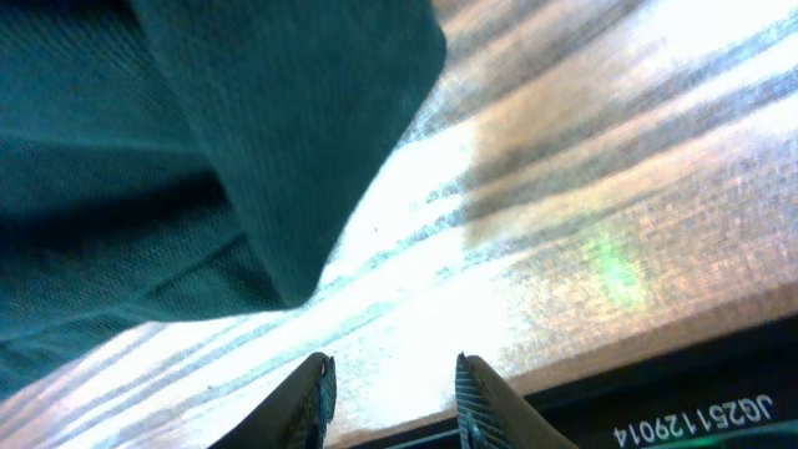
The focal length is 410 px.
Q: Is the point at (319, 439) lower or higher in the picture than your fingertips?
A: lower
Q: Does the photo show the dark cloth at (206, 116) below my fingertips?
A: no
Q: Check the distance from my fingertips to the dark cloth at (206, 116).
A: 67mm
